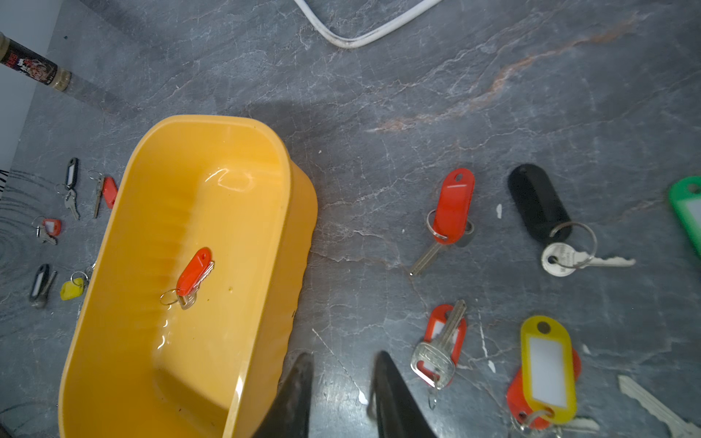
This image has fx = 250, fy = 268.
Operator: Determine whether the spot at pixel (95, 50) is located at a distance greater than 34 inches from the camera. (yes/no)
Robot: no
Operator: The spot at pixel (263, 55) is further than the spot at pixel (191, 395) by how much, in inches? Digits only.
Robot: 1.7
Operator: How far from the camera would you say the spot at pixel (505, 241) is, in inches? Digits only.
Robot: 6.2
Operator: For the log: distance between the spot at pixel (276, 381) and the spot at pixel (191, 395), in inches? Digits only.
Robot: 4.1
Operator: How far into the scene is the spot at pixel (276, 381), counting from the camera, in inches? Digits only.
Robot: 7.1
